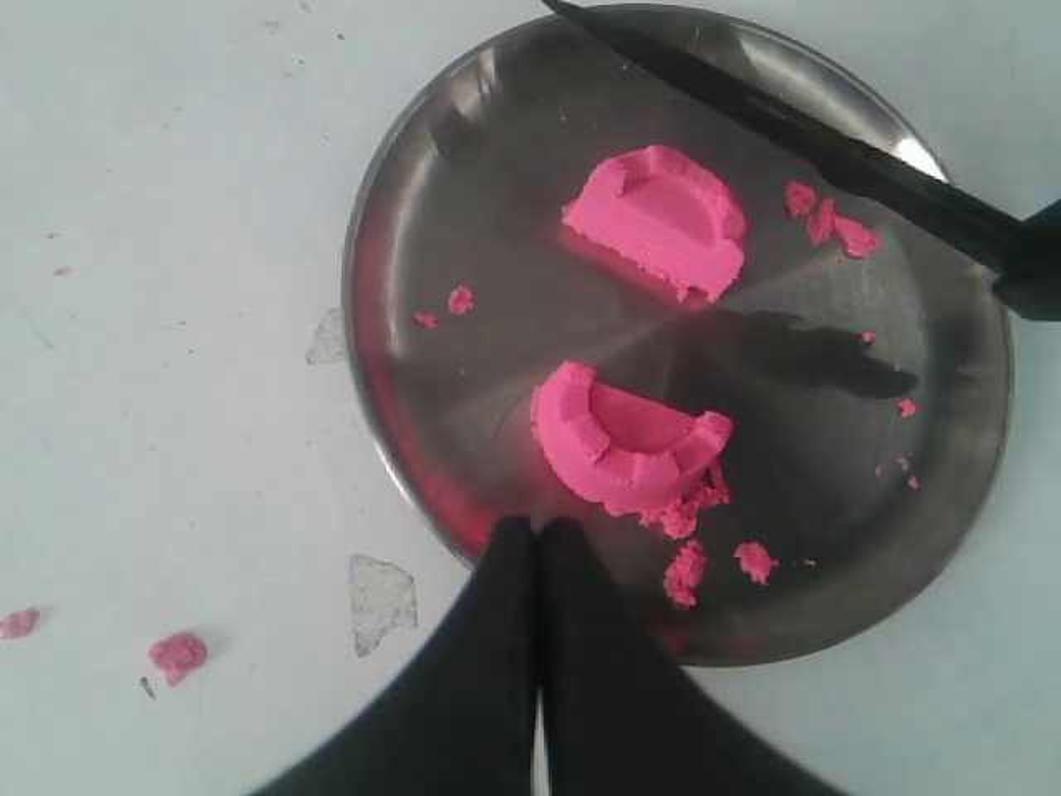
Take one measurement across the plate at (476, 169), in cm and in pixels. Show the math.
Real size ≈ 25.9 cm
Edges: (359, 200), (957, 548)
Size in the image = √((957 - 359)² + (548 - 200)²) = 692 px
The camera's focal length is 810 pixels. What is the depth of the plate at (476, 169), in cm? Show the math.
Depth = focal length × real size / size in the image = 810 × 25.9 / 692 = 30.3 cm
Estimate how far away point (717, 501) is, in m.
0.302
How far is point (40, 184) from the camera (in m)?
0.295
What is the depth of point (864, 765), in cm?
28.6
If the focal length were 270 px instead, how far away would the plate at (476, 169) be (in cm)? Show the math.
Depth = focal length × real size / size in the image = 270 × 25.9 / 692 = 10.1 cm
